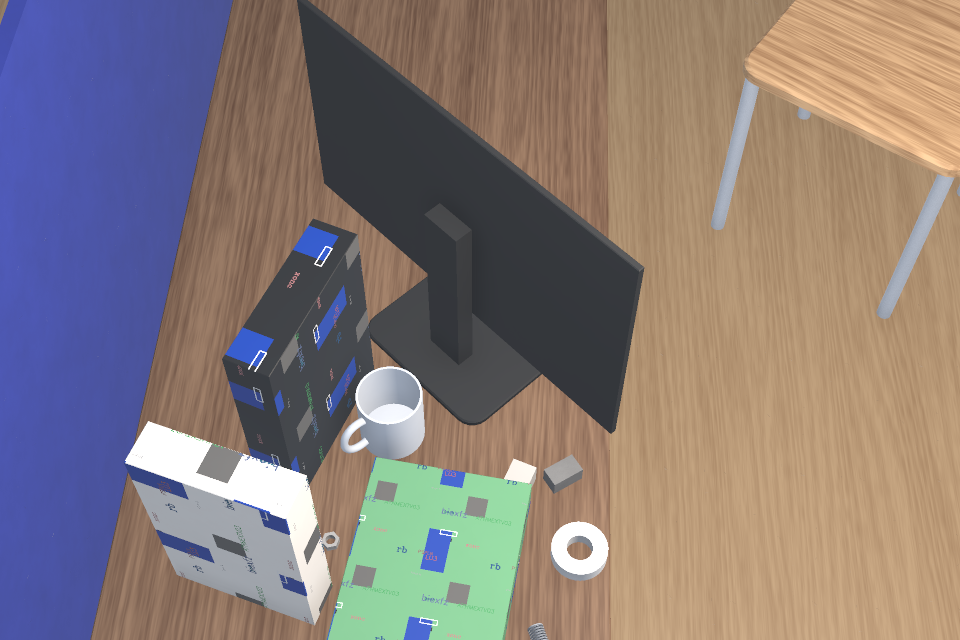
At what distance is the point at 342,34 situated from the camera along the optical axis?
148.9cm

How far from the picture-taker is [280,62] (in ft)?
6.792

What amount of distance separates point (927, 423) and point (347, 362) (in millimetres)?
1323

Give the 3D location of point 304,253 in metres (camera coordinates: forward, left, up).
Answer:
(1.489, 0.199, 0.075)

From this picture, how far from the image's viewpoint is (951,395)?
2512 millimetres

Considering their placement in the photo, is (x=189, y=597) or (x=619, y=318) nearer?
(x=619, y=318)

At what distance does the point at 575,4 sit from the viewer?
2.145 m

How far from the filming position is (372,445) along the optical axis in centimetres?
166.2

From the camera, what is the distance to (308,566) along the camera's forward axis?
145.0 centimetres

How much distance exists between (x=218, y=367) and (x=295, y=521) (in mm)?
457

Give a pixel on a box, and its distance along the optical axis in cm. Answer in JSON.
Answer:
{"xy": [233, 521], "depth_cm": 137.2}

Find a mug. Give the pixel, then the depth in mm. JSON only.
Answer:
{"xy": [388, 404], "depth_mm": 1719}

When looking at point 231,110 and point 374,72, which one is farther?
point 231,110

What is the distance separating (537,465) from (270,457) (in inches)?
13.38

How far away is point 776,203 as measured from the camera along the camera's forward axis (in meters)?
2.773

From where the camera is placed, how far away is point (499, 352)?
1757 millimetres

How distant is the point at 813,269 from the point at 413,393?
127.6 centimetres

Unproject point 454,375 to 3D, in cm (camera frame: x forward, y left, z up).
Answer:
(173.7, 3.4, -7.3)

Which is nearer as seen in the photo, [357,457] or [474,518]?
[474,518]
